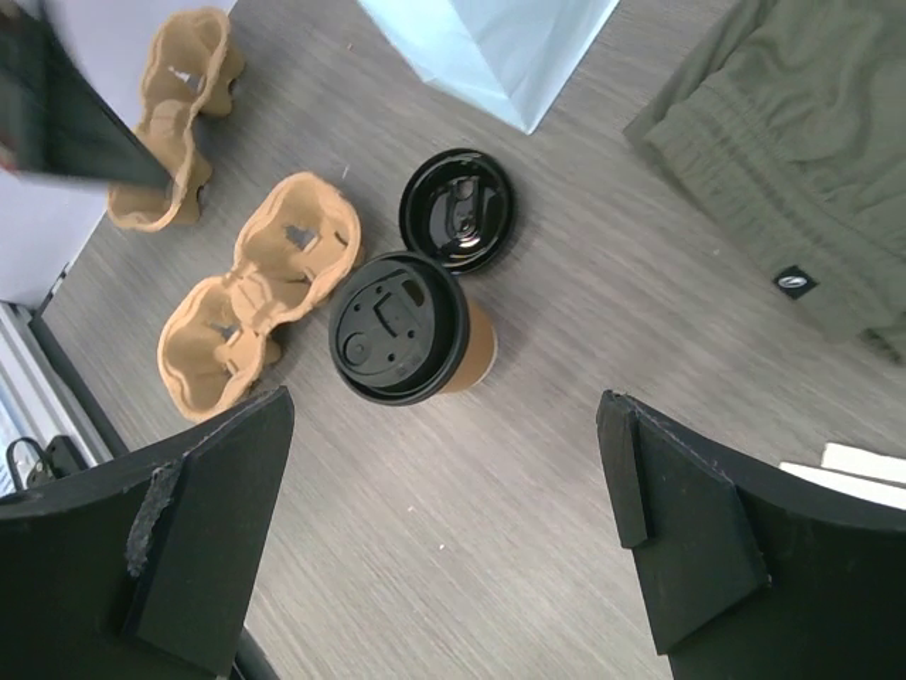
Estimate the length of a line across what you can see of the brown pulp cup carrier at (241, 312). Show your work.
True span: about 21.2 cm
Edges: (171, 395), (342, 196)
Span in the image = sqrt((342 - 171)^2 + (395 - 196)^2) = 262 px
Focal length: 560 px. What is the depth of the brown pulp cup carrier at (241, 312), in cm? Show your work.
Depth = focal length * true span / span in the image = 560 * 21.2 / 262 = 45.3 cm
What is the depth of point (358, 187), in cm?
45.6
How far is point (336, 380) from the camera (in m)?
0.438
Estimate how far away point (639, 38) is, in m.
0.377
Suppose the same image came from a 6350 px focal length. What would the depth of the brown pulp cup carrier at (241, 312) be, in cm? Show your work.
Depth = focal length * true span / span in the image = 6350 * 21.2 / 262 = 513.8 cm
